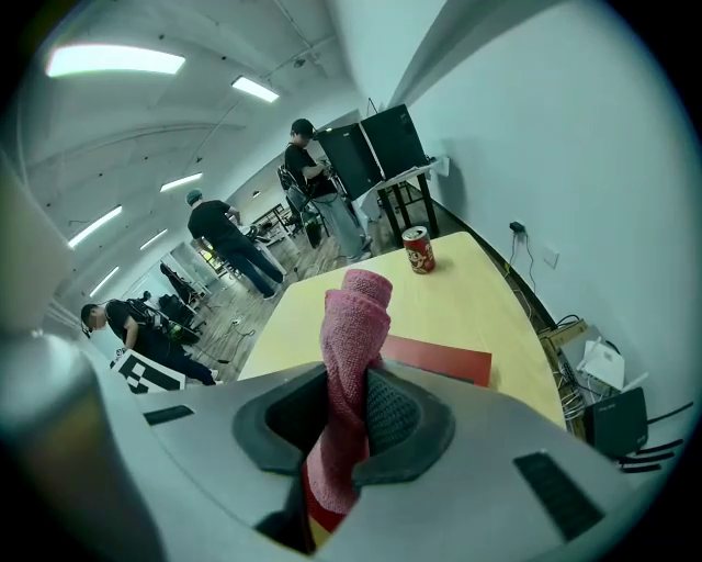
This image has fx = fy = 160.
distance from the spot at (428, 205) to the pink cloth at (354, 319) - 183.1 cm
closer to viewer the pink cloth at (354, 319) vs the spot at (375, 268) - The pink cloth at (354, 319)
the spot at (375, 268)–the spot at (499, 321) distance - 29.9 cm
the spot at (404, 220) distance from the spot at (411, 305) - 196.4 cm
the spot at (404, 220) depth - 200.5 cm
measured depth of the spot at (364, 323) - 9.5 cm
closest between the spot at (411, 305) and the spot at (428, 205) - The spot at (411, 305)
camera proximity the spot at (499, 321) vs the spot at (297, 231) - The spot at (499, 321)
